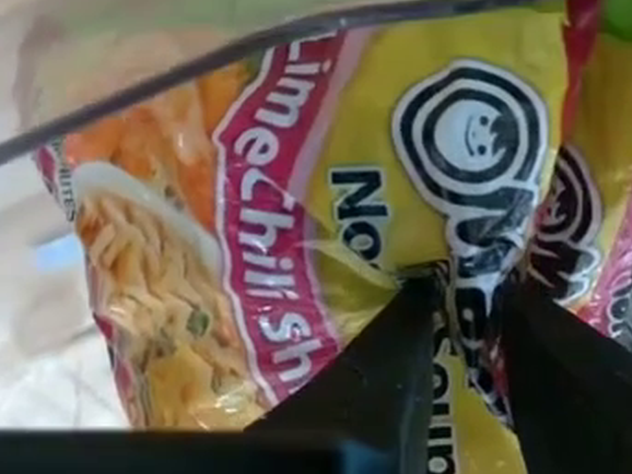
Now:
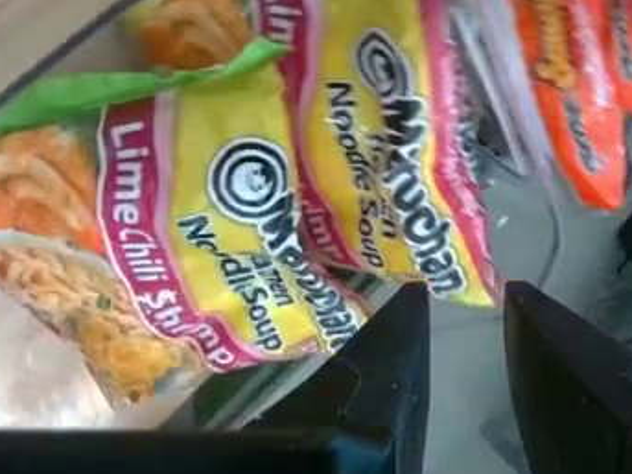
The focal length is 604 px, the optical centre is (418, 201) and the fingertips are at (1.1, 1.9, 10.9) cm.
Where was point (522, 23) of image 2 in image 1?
out of view
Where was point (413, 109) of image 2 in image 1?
[581, 262]
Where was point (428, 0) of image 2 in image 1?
out of view
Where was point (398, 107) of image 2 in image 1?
[558, 251]
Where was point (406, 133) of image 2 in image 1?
[559, 286]
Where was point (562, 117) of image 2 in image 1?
out of view
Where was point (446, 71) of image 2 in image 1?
out of view
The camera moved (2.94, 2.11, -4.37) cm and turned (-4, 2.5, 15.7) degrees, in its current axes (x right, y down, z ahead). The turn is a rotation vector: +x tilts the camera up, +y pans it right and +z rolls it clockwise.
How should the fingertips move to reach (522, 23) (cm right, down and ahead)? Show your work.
In image 1: out of view, so can't triangulate
Depth ~ 16.5 cm
Right of the camera = (x - centre x) * depth / focal length = (522 - 418) * 16.5 / 604 = 2.8 cm
Down from the camera = (y - centre y) * depth / focal length = (23 - 201) * 16.5 / 604 = -4.9 cm
From the fingertips = (right, down, depth) - fingertips = (2.8, -4.9, 16.5) - (1.1, 1.9, 10.9) = (1.7, -6.8, 5.6) cm
Between the fingers? no
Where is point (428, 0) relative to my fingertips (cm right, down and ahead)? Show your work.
In image 1: out of view, so can't triangulate
Depth ~ 13.9 cm
Right of the camera = (x - centre x) * depth / focal length = (428 - 418) * 13.9 / 604 = 0.2 cm
Down from the camera = (y - centre y) * depth / focal length = (0 - 201) * 13.9 / 604 = -4.6 cm
From the fingertips = (right, down, depth) - fingertips = (0.2, -4.6, 13.9) - (1.1, 1.9, 10.9) = (-0.9, -6.5, 3.0) cm
Between the fingers? no
